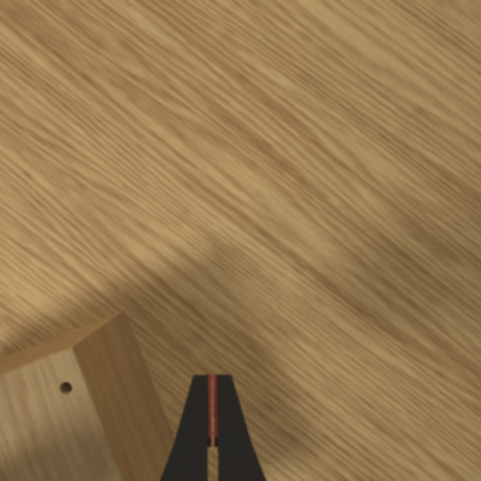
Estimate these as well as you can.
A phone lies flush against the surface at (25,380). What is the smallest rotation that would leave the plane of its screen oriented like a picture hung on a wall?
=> 90°
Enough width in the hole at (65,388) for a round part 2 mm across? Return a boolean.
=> true
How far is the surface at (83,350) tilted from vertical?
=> 0°
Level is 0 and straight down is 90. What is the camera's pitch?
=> 87°
